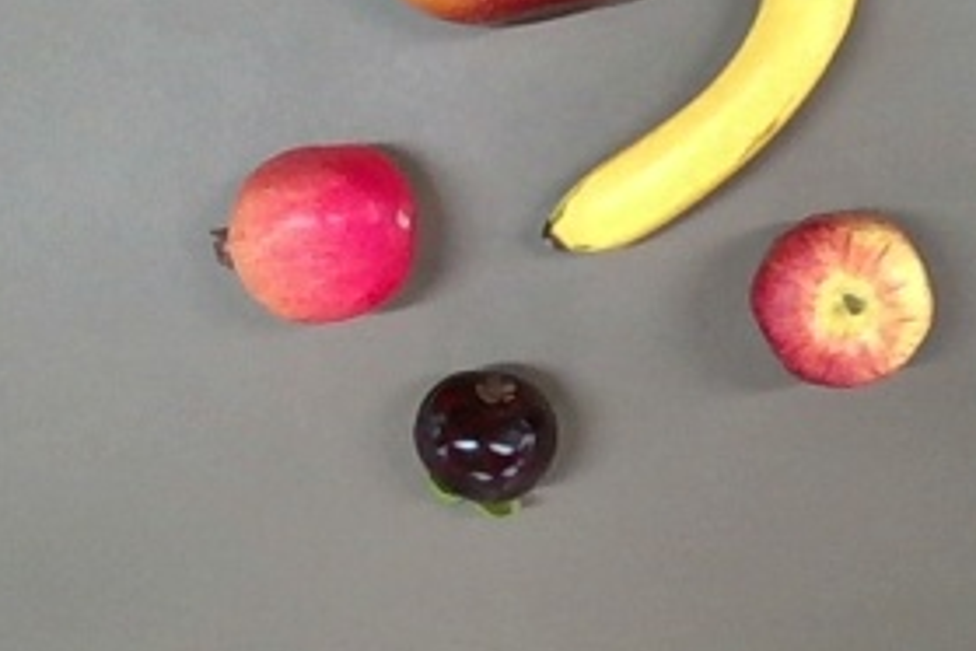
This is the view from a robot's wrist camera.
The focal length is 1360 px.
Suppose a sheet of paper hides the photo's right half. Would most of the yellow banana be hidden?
yes
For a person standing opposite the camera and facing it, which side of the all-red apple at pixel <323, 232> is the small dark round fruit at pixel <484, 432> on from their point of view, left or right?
left
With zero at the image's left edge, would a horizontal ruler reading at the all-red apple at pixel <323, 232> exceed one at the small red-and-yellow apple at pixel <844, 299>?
no
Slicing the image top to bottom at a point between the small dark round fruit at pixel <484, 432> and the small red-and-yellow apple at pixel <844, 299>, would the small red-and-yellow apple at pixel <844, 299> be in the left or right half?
right
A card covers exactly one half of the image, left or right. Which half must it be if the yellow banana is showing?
left
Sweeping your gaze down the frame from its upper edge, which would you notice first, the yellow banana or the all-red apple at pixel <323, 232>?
the yellow banana
